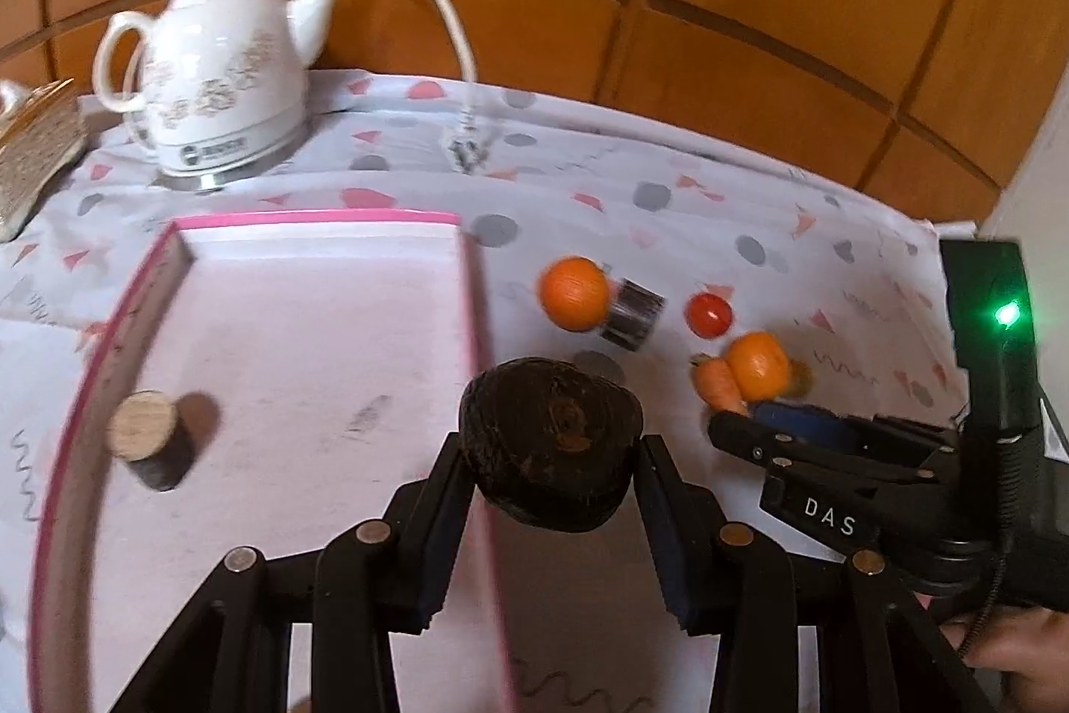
width of the dark round fruit @ (550,434)? Roughly is fine. Answer: Approximately 4 cm
Is the glazed white ceramic kettle nearer the camera than the dark round fruit @ (550,434), or is it the reverse? Answer: The dark round fruit
Find the distance between the pink tray and the camera. Roughly is fine. Answer: Approximately 20 cm
